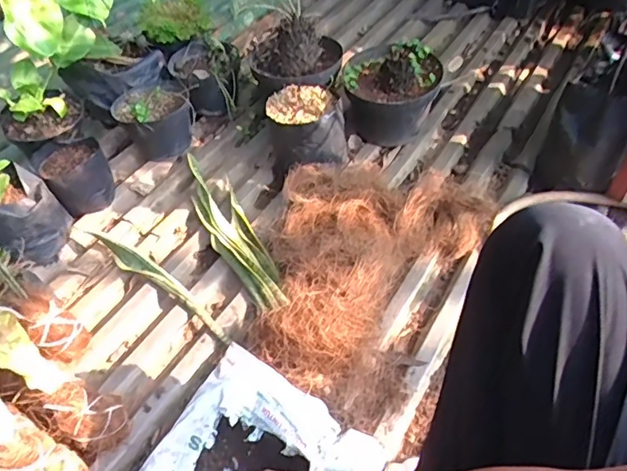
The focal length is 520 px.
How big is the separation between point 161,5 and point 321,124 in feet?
1.93

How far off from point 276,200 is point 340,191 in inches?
5.60

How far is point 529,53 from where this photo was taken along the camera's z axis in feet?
4.99

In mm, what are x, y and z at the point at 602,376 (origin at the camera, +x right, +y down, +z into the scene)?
(222, 108, 397)

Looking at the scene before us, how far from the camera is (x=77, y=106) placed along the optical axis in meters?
1.11

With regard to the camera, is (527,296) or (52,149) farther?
(52,149)

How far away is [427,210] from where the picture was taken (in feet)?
2.94

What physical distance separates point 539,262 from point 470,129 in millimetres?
869

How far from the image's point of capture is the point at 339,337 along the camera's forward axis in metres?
0.78

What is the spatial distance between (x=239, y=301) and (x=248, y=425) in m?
0.24

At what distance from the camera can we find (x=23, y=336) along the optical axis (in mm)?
718

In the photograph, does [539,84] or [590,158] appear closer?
[590,158]

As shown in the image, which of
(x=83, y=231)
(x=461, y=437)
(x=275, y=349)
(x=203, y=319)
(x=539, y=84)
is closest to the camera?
(x=461, y=437)

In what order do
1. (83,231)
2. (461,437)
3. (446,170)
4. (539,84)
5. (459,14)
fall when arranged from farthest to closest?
(459,14) → (539,84) → (446,170) → (83,231) → (461,437)

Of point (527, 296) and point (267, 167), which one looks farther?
point (267, 167)

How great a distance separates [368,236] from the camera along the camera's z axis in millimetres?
859

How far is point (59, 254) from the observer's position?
39.80 inches

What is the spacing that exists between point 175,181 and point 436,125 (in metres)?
0.63

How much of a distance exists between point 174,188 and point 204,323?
0.36 meters

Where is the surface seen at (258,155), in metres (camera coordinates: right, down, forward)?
(-0.120, -0.172, 1.118)

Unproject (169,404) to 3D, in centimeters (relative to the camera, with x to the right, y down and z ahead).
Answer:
(-22.5, 26.4, 80.4)

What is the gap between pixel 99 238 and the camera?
101.6cm

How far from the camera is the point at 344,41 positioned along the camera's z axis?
59.45 inches
